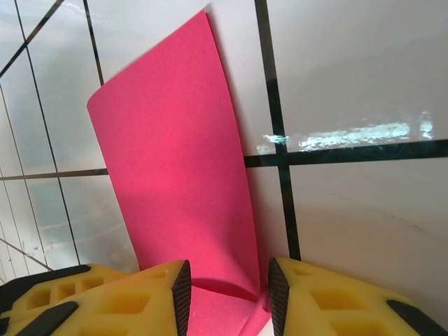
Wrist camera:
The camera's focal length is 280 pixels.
wrist image vertical delta from the gripper's centerline to the pink paper sheet seen at (162, 115) = 4.1 centimeters up
end effector lateral offset to the pink paper sheet seen at (162, 115) = 2.8 centimeters left
fingertips to the pink paper sheet seen at (162, 115) along approach axis = 4.6 centimeters
